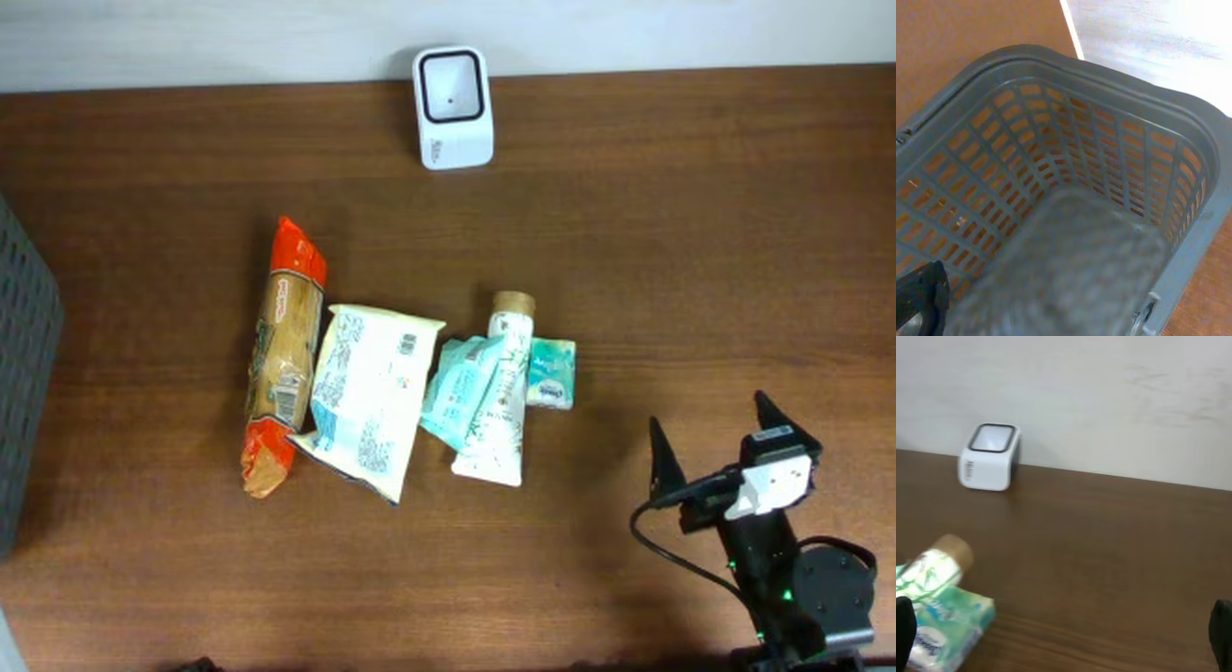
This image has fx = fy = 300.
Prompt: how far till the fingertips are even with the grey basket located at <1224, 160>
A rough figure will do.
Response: around 0.13 meters

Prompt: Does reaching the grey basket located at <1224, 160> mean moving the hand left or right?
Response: right

